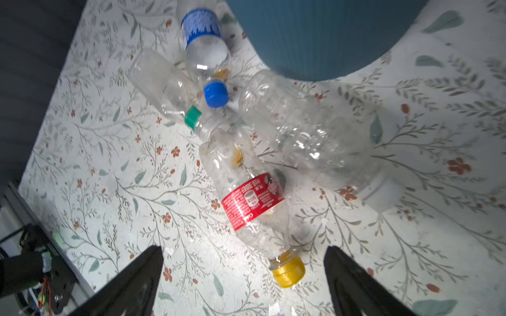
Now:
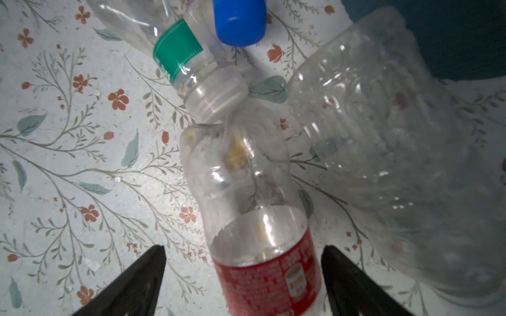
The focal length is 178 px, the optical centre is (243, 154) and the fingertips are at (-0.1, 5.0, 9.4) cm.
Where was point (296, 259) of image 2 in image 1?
[249, 188]
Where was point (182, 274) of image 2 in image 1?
[218, 245]
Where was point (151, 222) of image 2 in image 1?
[197, 214]
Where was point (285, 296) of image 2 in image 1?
[246, 206]
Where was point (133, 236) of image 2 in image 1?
[189, 226]
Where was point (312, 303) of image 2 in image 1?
[265, 211]
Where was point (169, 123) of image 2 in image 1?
[198, 155]
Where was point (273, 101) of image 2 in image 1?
[246, 125]
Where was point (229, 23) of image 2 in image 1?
[210, 99]
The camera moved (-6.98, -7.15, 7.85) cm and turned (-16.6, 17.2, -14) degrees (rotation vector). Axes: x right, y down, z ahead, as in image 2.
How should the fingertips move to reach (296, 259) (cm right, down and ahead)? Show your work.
Same point in image 1: (249, 188)
Lens distortion: small
Corrected for the turn = (249, 188) rotated by (16.6, -17.2, 14) degrees = (193, 130)
Parallax in y = 130 - 259 = -129 px
Pixels from centre = 130 - 154 = -24 px
Depth = (focal length * move down - pixels from centre * move ahead) / parallax = (178 * (-7.15) - (-24) * 7.85) / (-129) = (-1272.7 - (-188.4)) / (-129) = -1084.3 / (-129) = 8.4 cm
Right of the camera ~ 2.5 cm
Down from the camera ~ 4.7 cm
From the fingertips = (right, down, depth) - fingertips = (2.5, 4.7, 8.4) - (-0.1, 5.0, 9.4) = (2.6, -0.3, -1.0) cm
Between the fingers? maybe
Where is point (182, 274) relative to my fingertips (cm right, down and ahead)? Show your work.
Same point in image 1: (218, 245)
Lens distortion: small
Corrected for the turn = (218, 245) rotated by (16.6, -17.2, 14) degrees = (149, 178)
Parallax in y = 178 - 274 = -96 px
Pixels from centre = 178 - 154 = 24 px
Depth = (focal length * move down - pixels from centre * move ahead) / parallax = (178 * (-7.15) - 24 * 7.85) / (-96) = (-1272.7 - 188.4) / (-96) = -1461.1 / (-96) = 15.2 cm
Right of the camera ~ -5.3 cm
Down from the camera ~ 9.6 cm
From the fingertips = (right, down, depth) - fingertips = (-5.3, 9.6, 15.2) - (-0.1, 5.0, 9.4) = (-5.2, 4.6, 5.8) cm
Between the fingers? no
